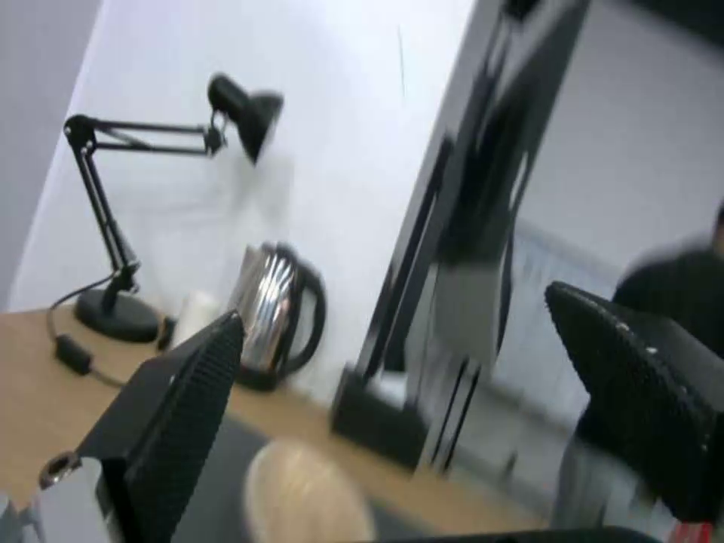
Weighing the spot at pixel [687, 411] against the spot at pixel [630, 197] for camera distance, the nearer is the spot at pixel [687, 411].
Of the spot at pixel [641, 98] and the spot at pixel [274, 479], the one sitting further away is the spot at pixel [641, 98].
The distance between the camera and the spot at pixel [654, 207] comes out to 2.8 m.
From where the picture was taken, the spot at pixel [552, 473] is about 2.8 m away.
